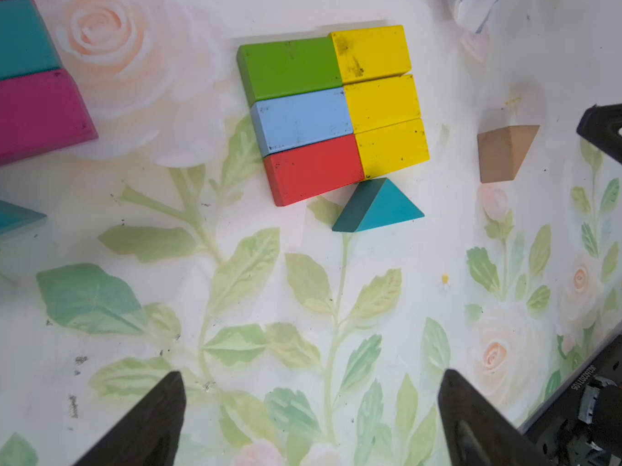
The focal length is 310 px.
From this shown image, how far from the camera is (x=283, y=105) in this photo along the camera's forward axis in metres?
0.181

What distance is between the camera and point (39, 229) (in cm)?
15.1

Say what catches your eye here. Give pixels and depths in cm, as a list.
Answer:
- mat (267, 307): 19.8 cm
- red block (313, 168): 19.0 cm
- light blue block (303, 116): 18.6 cm
- teal triangle (377, 211): 19.4 cm
- green block (291, 66): 18.2 cm

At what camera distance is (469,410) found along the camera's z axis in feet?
0.266

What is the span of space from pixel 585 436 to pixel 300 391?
32.6cm

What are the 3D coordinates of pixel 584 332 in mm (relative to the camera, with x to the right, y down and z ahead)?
(307, 104, 346)

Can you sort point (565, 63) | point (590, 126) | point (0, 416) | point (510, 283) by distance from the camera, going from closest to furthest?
point (0, 416), point (590, 126), point (510, 283), point (565, 63)

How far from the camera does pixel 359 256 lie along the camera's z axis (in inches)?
8.81

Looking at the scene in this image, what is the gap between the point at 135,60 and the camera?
0.532 feet

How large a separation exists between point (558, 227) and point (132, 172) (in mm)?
388

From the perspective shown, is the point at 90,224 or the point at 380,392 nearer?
the point at 90,224

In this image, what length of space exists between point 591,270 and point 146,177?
1.483ft

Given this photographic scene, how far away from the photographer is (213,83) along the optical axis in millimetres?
178

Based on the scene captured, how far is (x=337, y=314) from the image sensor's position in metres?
0.219

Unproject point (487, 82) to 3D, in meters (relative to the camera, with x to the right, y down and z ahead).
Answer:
(0.159, -0.128, 0.269)

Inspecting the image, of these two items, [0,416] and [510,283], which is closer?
[0,416]

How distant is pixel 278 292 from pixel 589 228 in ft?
1.203

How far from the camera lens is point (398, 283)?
0.239 metres
